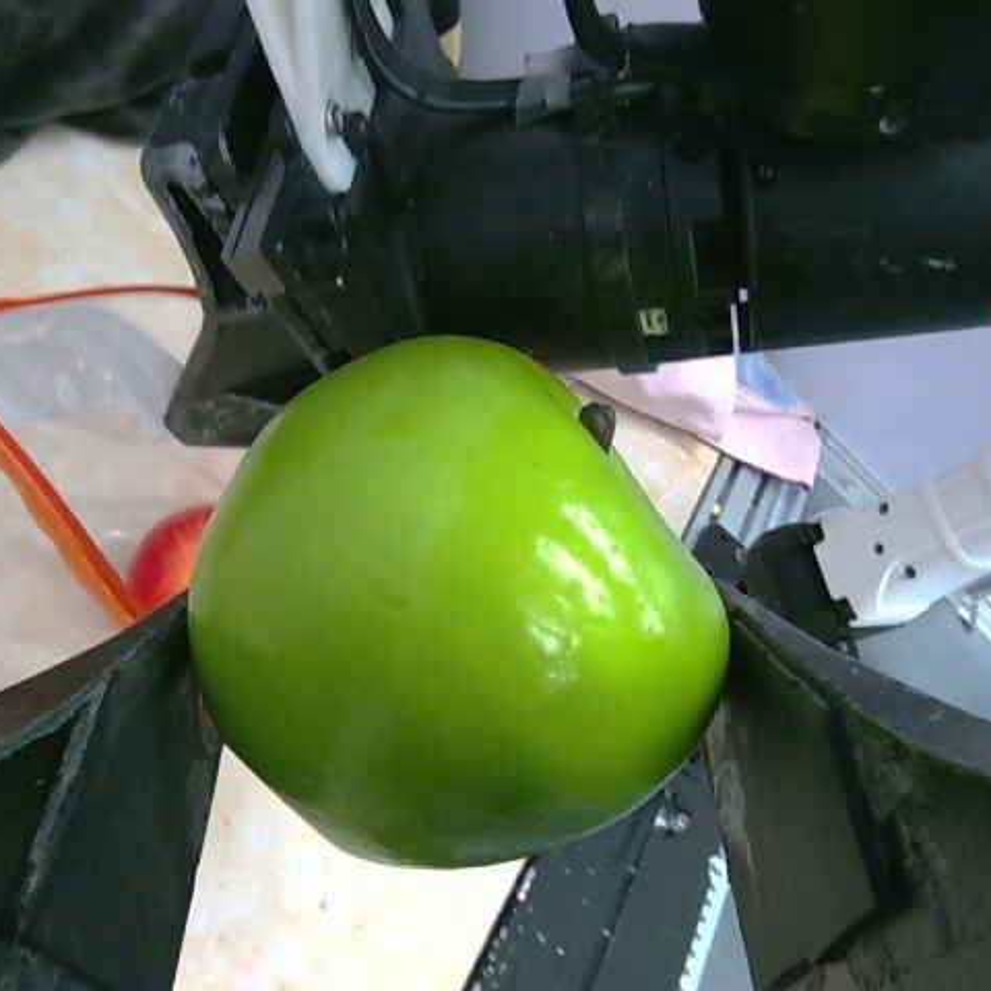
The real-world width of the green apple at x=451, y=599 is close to 0.07 m.
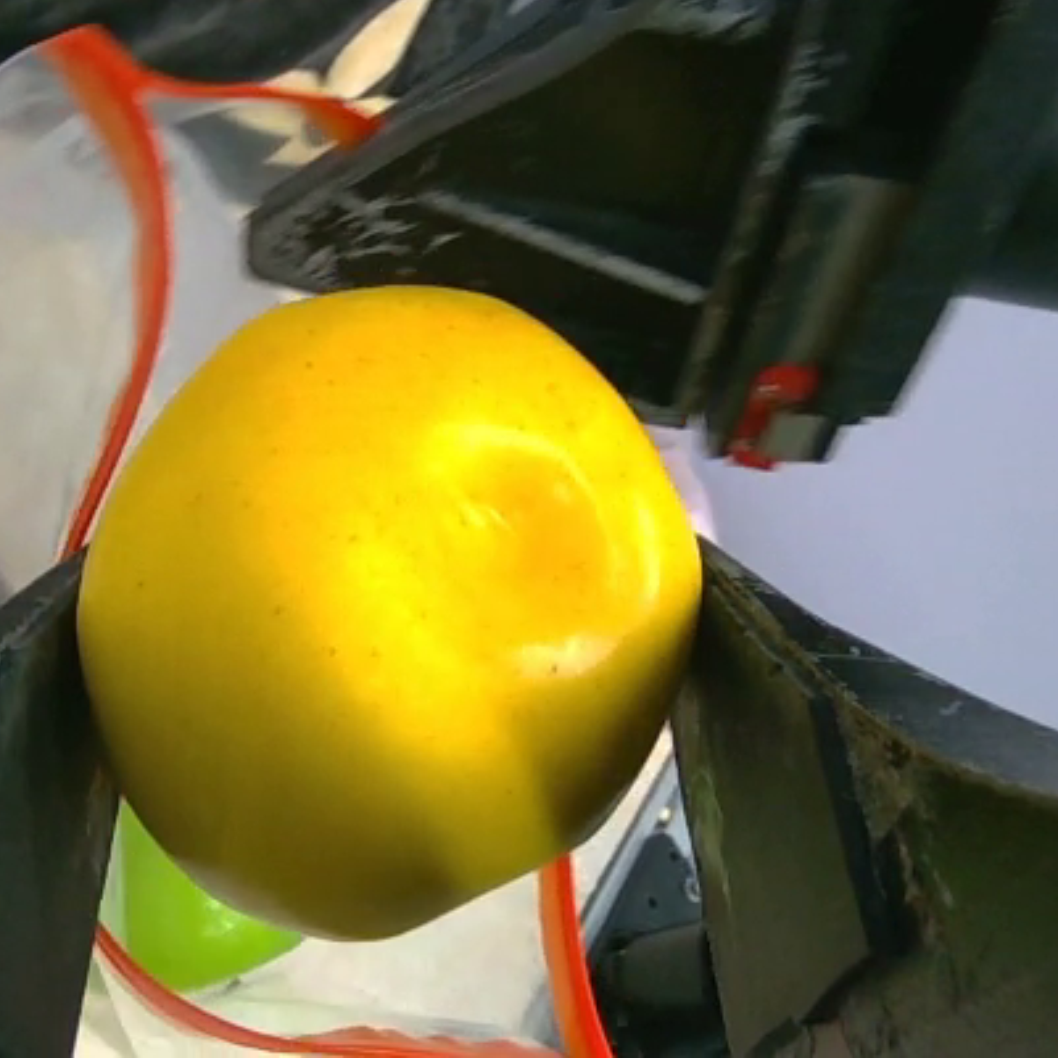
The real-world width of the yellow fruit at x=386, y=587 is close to 0.07 m.
